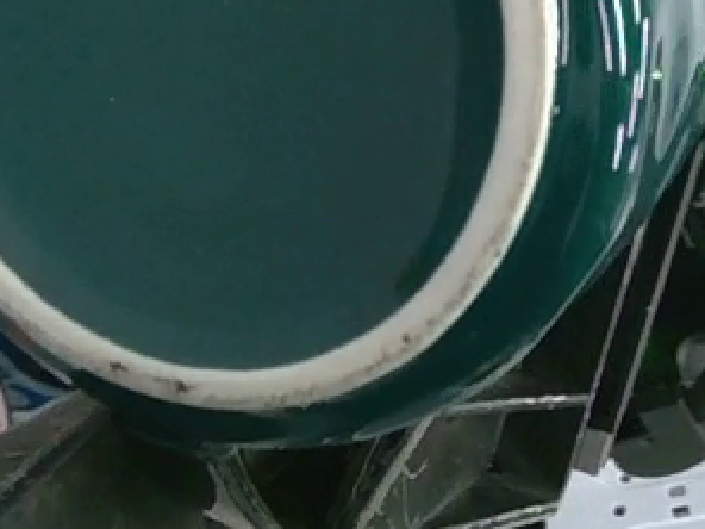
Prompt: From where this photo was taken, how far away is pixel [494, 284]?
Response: approx. 3.5 inches

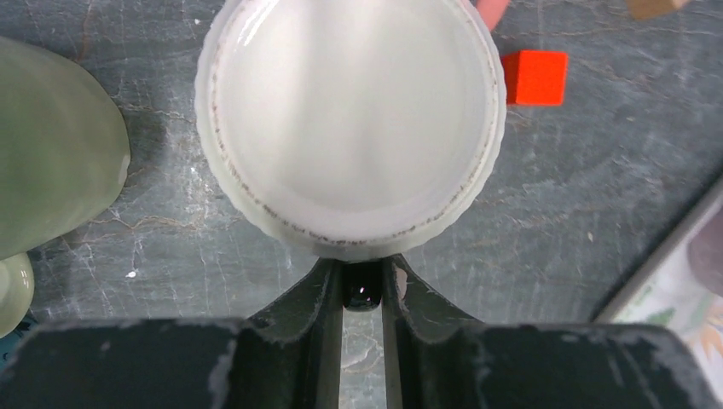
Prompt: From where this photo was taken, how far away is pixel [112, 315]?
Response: approx. 7.7 inches

